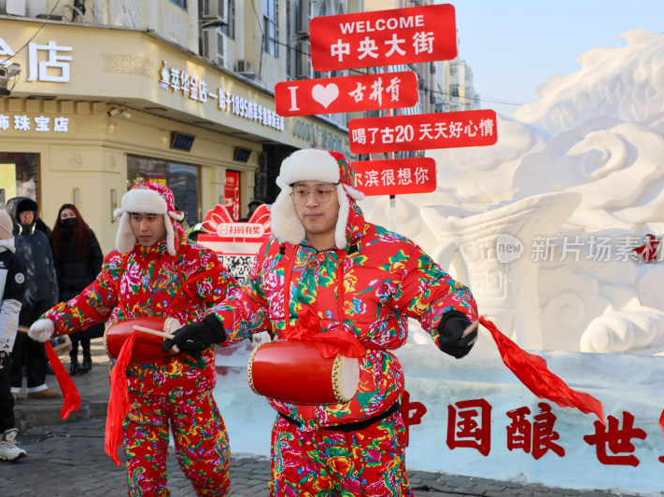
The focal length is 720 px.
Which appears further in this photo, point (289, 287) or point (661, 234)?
point (661, 234)

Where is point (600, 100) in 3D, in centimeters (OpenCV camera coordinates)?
(239, -132, 646)

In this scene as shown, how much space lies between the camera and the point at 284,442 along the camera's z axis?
7.37 feet

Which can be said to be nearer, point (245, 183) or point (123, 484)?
point (123, 484)

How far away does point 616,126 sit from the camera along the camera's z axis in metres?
5.91

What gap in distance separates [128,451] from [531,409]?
2201mm

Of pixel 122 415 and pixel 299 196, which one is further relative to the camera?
pixel 122 415

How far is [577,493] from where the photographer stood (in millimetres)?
3778

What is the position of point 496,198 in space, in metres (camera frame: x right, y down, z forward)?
(1.43, -0.44, 6.28)

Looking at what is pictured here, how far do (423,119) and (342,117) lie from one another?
1819cm

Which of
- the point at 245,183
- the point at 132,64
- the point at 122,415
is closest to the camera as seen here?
the point at 122,415

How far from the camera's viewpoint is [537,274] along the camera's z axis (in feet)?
16.5

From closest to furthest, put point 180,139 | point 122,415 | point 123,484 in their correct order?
1. point 122,415
2. point 123,484
3. point 180,139

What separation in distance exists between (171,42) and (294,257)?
9.38m

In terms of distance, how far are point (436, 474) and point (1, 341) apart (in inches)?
103

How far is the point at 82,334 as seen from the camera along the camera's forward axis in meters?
6.33

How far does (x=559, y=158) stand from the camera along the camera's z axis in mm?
5920

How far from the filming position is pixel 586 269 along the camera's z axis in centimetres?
534

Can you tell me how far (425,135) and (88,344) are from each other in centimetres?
376

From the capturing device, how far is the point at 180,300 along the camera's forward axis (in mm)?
2975

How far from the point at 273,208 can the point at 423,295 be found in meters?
0.57

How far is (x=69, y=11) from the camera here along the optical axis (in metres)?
9.97

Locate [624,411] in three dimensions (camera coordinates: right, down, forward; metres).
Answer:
(1.55, 0.87, 3.85)
